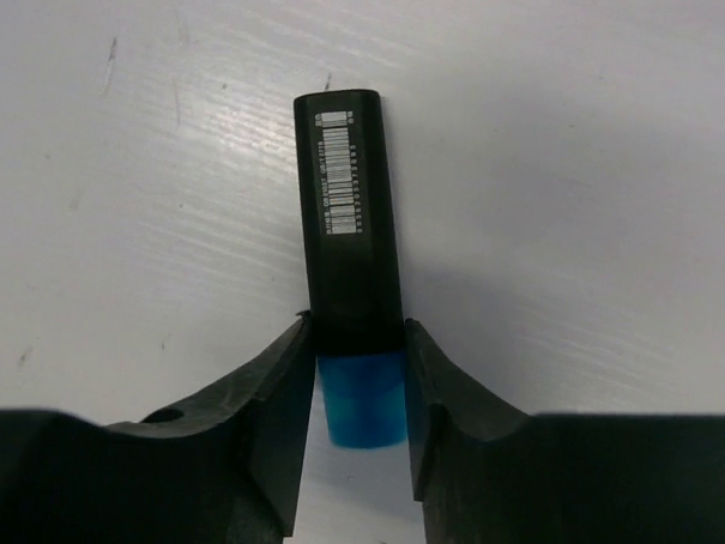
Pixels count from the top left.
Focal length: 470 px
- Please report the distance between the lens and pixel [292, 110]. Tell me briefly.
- Approximately 13.6 centimetres.
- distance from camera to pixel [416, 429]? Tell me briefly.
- Pixel [416, 429] sits about 9.8 centimetres away.
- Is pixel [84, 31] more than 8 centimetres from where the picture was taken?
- Yes
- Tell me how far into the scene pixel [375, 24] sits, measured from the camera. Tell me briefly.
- I'd estimate 12.9 centimetres.
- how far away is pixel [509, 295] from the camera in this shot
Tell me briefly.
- Its depth is about 14.3 centimetres.
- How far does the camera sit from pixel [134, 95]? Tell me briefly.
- Maybe 13.8 centimetres.
